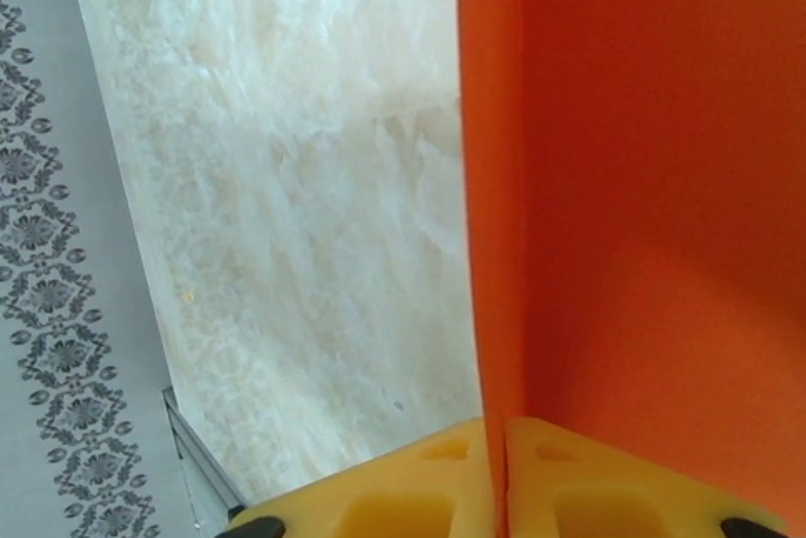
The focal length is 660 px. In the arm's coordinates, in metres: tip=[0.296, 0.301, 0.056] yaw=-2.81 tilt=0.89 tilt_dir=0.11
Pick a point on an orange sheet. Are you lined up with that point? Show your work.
Orange sheet: pixel (773, 139)
Where the gripper would land, going straight down: (681, 352)
Offset right in the image ≈ 0.012 m
Offset up in the image ≈ 0.041 m
Image right, in the arm's axes = (cos(yaw), sin(yaw)) = (cos(-2.81), sin(-2.81)) = (-0.946, -0.326)
Image up, in the arm's axes = (-sin(yaw), cos(yaw)) = (0.326, -0.946)
Move = offset right × image right + offset up × image up = 0.012 × (-0.946, -0.326) + 0.041 × (0.326, -0.946) = (0.002, -0.043) m
Target = tip + move = (0.296, 0.301) + (0.002, -0.043) = (0.298, 0.258) m
Length of the move = √(0.002² + (-0.043)²) = 0.043 m
Lined up (within 0.02 m)? 0.043 ≥ 0.02, so no
